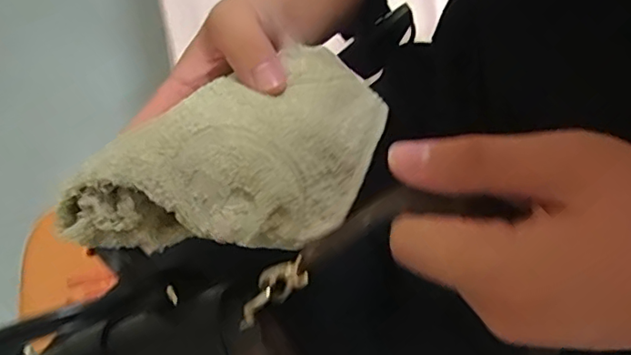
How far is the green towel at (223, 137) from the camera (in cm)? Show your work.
Edges: (69, 240), (364, 80)
True size ~ 15.4 cm
Apparent size = sqrt((364 - 69)**2 + (240 - 80)**2) = 336 px
Focal length ~ 570 px
Depth = focal length * true size / apparent size = 570 * 15.4 / 336 = 26.1 cm
